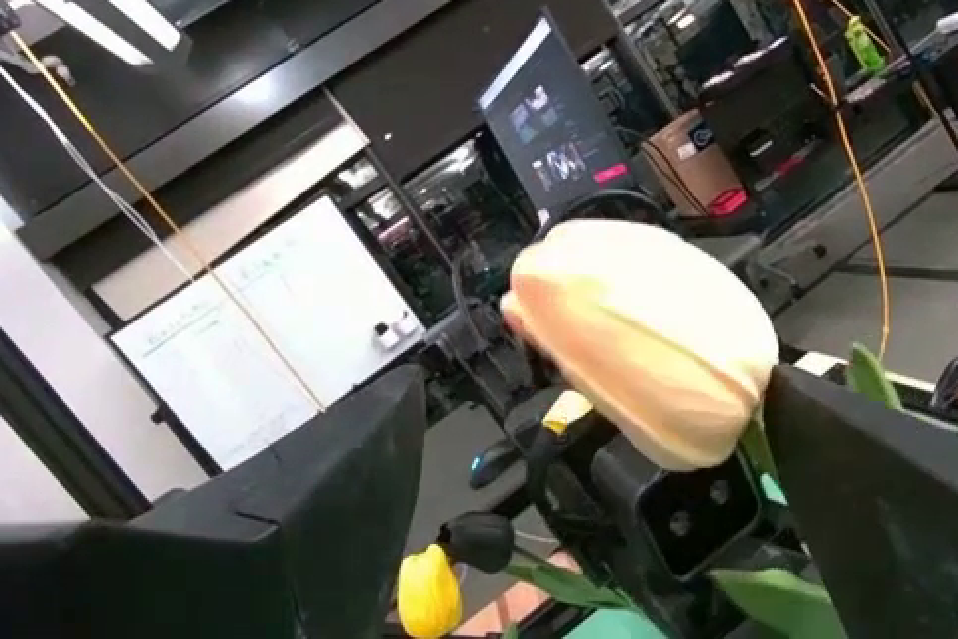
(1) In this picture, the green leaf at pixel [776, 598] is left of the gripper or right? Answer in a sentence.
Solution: To bring the tool in line with the green leaf at pixel [776, 598], nudge it right.
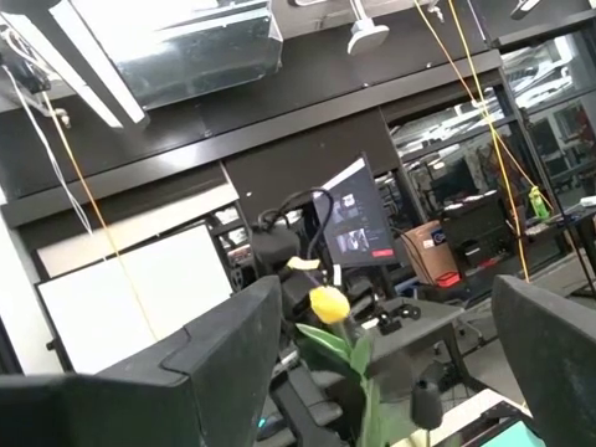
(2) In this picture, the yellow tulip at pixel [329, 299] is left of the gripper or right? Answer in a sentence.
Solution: To bring the tool in line with the yellow tulip at pixel [329, 299], nudge it left.
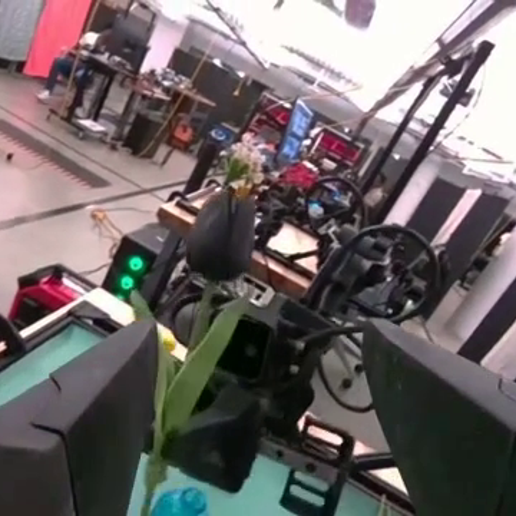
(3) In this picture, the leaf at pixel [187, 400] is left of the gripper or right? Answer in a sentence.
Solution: To bring the tool in line with the leaf at pixel [187, 400], nudge it left.
